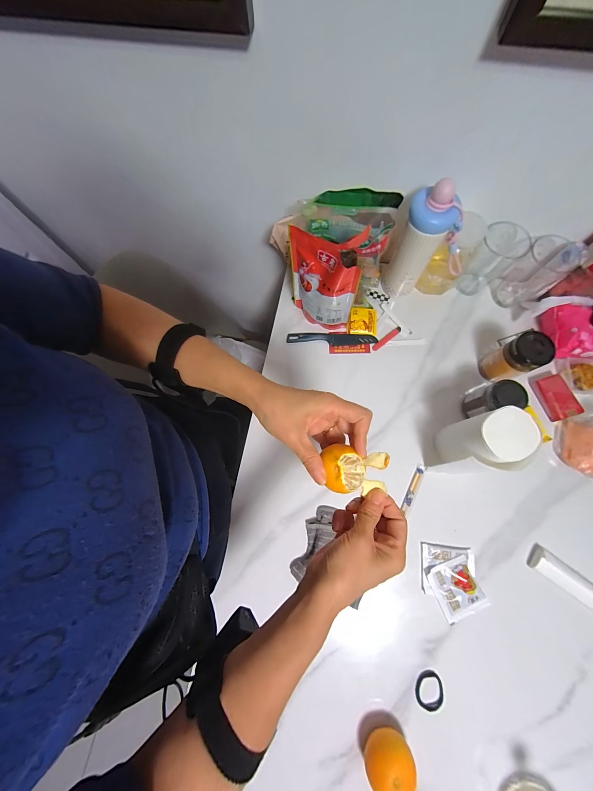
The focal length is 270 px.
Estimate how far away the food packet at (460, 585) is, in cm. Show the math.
Edges: (442, 563), (467, 616)
Real size ≈ 10.0 cm
Size in pixels = √((467 - 442)² + (616 - 563)²) = 59 px
Depth = focal length × real size / size in pixels = 270 × 10.0 / 59 = 45.8 cm
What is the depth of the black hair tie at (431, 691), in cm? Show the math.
Edges: (429, 669), (429, 712)
Real size ≈ 6.9 cm
Size in pixels = 712 - 669 = 43 px
Depth = focal length × real size / size in pixels = 270 × 6.9 / 43 = 43.3 cm
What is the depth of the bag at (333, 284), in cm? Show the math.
Edges: (290, 225), (341, 330)
Real size ≈ 22.2 cm
Size in pixels = √((341 - 290)² + (330 - 225)²) = 117 px
Depth = focal length × real size / size in pixels = 270 × 22.2 / 117 = 51.2 cm
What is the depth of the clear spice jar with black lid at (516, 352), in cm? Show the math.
Edges: (478, 370), (553, 342)
Real size ≈ 15.2 cm
Size in pixels = √((553 - 478)² + (370 - 342)²) = 80 px
Depth = focal length × real size / size in pixels = 270 × 15.2 / 80 = 51.3 cm
